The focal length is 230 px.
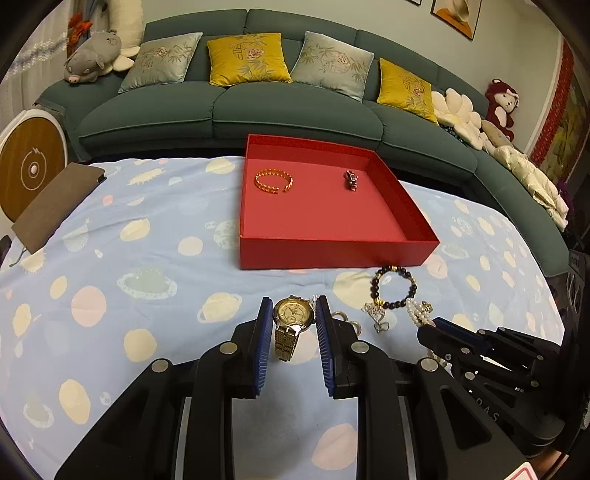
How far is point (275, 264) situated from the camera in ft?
0.778

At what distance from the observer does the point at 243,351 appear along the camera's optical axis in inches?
3.03

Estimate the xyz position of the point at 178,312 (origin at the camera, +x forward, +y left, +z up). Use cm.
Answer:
(19.2, 11.3, -6.2)

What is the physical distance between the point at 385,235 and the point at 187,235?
10.55 inches

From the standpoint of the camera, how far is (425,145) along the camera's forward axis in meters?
0.882

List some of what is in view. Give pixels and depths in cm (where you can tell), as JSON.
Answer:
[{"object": "blue planet-print cloth", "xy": [129, 259], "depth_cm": 21.5}, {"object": "gold watch", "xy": [292, 317], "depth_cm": 11.7}, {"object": "gold bangle", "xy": [273, 180]}, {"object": "red box", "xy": [332, 252], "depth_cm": 23.1}, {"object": "brown notebook", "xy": [55, 206]}, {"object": "green sofa", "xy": [257, 107], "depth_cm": 74.5}]

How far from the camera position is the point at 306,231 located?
0.290 meters

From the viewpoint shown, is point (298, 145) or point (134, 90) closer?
point (298, 145)

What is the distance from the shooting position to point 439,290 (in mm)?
267

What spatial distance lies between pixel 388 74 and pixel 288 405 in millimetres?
1568

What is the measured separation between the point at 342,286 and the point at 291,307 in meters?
0.136

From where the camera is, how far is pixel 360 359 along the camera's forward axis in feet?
0.226

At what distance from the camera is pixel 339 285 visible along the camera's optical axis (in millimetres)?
245

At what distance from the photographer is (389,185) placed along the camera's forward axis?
358 mm

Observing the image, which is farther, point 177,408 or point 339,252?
point 339,252

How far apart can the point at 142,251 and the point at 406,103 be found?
1422mm

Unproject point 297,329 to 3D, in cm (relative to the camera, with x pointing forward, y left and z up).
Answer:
(11.4, -0.1, -4.2)
